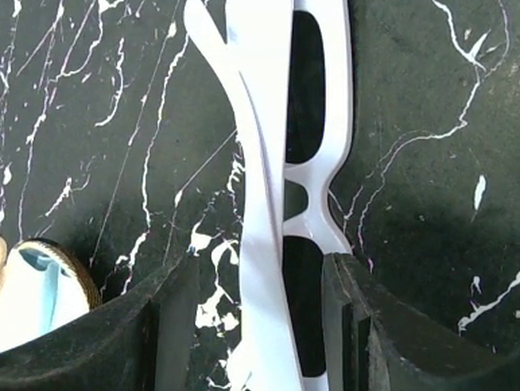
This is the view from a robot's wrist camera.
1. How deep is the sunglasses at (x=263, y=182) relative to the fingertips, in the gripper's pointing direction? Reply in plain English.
Approximately 2.6cm.
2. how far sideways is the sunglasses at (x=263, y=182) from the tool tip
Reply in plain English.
0.1cm right or so.
